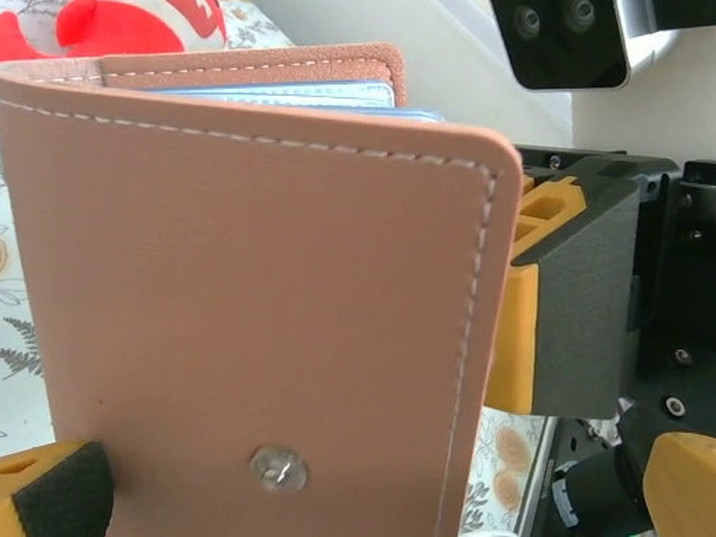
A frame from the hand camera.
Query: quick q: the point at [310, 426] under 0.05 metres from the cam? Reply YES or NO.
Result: NO
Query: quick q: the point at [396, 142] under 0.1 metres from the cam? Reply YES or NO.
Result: YES
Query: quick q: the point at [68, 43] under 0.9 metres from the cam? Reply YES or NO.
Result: YES
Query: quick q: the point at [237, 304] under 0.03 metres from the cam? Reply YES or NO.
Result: NO
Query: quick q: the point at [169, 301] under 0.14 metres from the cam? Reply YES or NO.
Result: YES
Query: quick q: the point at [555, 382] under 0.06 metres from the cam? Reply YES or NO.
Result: NO
